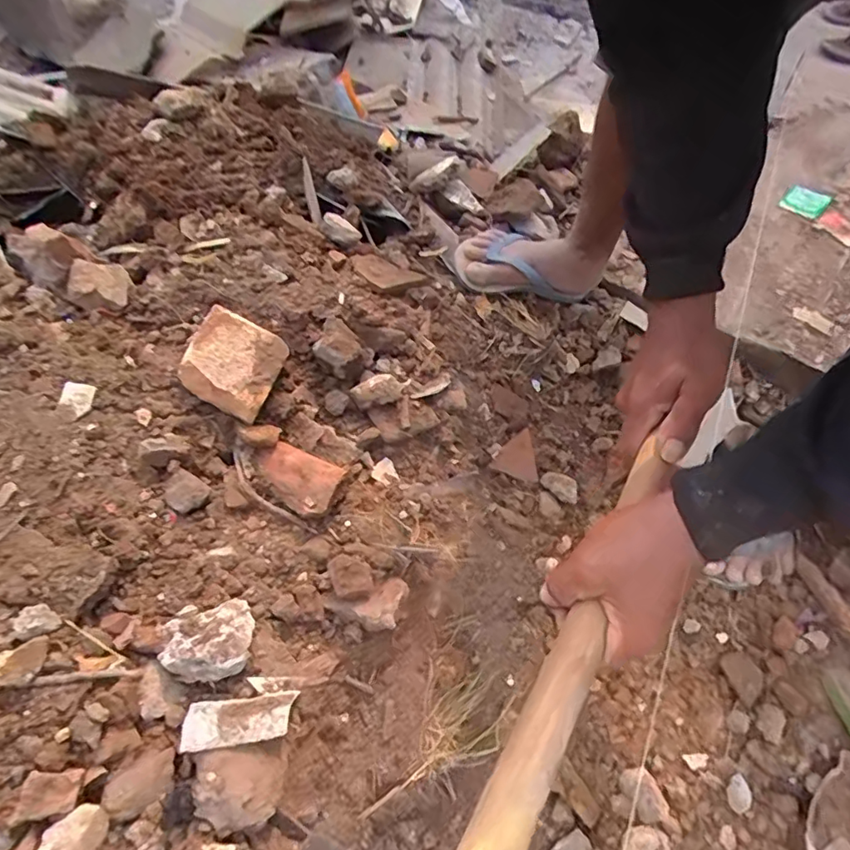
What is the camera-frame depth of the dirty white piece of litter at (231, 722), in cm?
53.0
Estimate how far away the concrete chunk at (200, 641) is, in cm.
56.1
